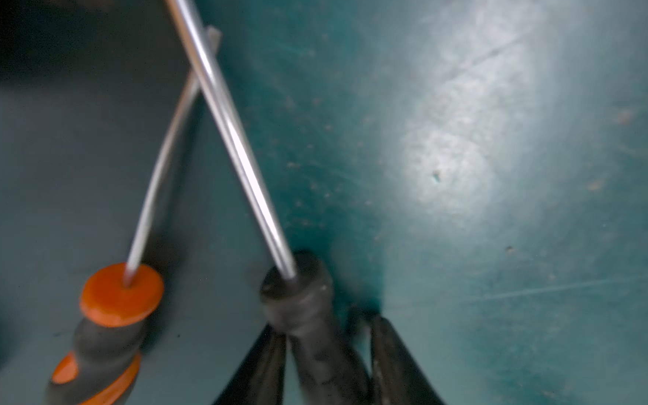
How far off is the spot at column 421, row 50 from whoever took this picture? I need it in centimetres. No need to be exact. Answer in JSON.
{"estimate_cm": 5}
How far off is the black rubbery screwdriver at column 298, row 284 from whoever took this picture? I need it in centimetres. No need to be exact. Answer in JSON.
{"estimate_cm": 7}
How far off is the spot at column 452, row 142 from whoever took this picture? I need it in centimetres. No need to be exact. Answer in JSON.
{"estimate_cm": 6}
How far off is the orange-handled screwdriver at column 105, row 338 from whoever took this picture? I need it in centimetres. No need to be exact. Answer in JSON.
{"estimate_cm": 8}
